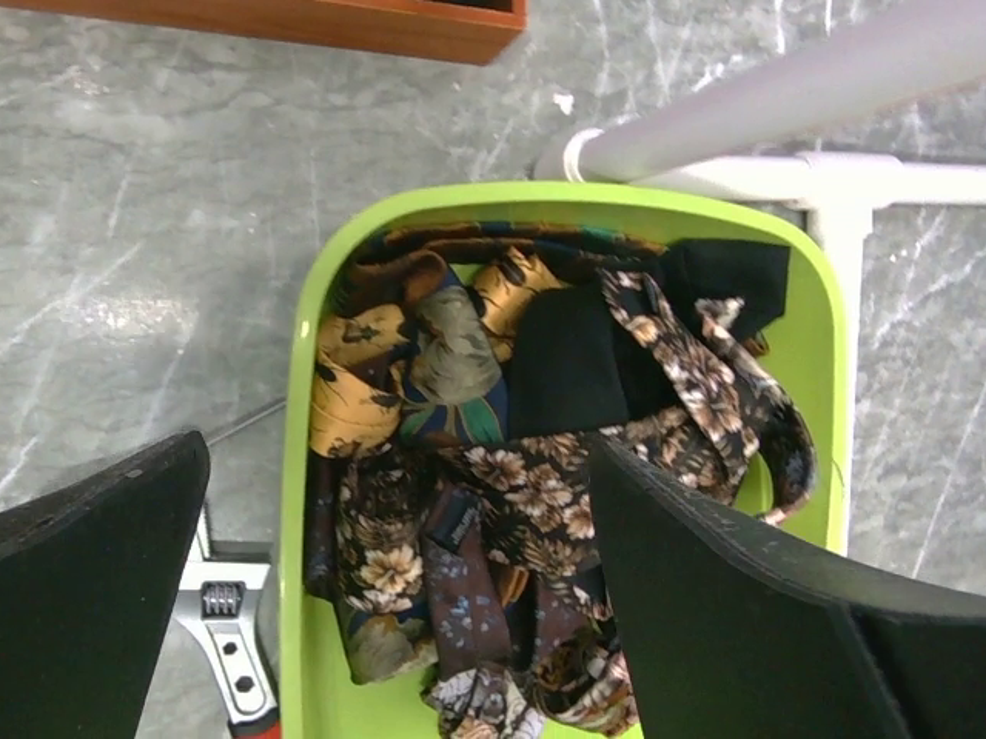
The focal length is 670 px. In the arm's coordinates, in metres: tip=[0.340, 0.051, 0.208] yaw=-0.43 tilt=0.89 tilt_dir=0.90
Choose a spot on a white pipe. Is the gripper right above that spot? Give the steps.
White pipe: pixel (934, 45)
Where the gripper would land: (317, 406)
Offset right in the image ≈ 0.126 m
Offset up in the image ≈ 0.097 m
Image right, in the arm's axes = (cos(yaw), sin(yaw)) = (cos(-0.43), sin(-0.43)) = (0.909, -0.417)
Image up, in the arm's axes = (-sin(yaw), cos(yaw)) = (0.417, 0.909)
Move = offset right × image right + offset up × image up = 0.126 × (0.909, -0.417) + 0.097 × (0.417, 0.909) = (0.155, 0.036) m
Goal = tip + move = (0.340, 0.051) + (0.155, 0.036) = (0.495, 0.087) m
Length of the move = √(0.155² + 0.036²) = 0.159 m
Lined up (within 0.02 m)? 0.159 ≥ 0.02, so no
